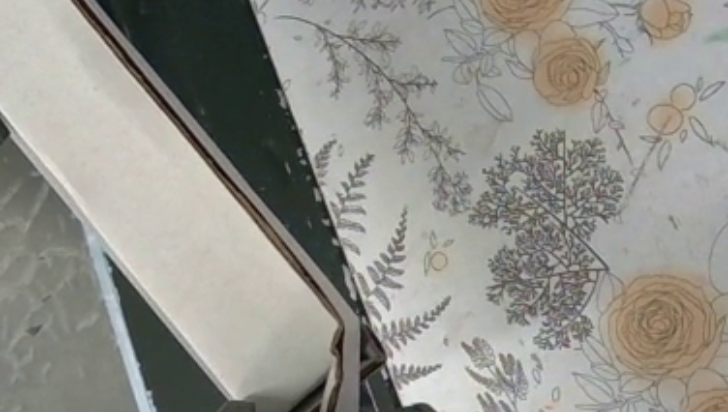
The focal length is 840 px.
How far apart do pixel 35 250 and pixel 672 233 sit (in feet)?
1.040

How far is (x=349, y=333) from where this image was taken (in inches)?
5.79

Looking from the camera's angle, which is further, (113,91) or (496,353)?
(496,353)

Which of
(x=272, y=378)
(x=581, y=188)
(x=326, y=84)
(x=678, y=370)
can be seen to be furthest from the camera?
(x=326, y=84)

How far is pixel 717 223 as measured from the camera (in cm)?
31.1

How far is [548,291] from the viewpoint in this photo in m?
0.332

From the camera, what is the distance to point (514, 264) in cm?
33.9

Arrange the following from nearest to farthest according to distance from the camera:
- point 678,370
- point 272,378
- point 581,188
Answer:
point 272,378 → point 678,370 → point 581,188

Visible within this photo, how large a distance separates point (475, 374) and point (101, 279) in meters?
0.200

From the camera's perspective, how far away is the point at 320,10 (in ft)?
1.290

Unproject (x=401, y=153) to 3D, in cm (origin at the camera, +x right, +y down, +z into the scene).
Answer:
(1.6, -2.1, 36.7)

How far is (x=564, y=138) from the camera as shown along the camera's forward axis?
1.113 feet

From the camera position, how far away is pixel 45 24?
152mm

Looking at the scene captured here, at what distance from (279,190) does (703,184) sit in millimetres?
179

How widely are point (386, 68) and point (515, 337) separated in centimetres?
13.0

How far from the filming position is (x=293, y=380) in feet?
0.474

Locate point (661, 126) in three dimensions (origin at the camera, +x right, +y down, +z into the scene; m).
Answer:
(0.111, -0.029, 0.325)

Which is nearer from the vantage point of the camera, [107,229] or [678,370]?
[107,229]

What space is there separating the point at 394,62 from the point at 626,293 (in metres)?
0.139

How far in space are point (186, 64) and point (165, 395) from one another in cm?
16.2

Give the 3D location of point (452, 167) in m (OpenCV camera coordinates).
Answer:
(0.036, -0.015, 0.356)

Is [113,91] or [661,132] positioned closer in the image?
[113,91]

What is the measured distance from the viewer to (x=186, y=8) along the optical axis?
1.393ft
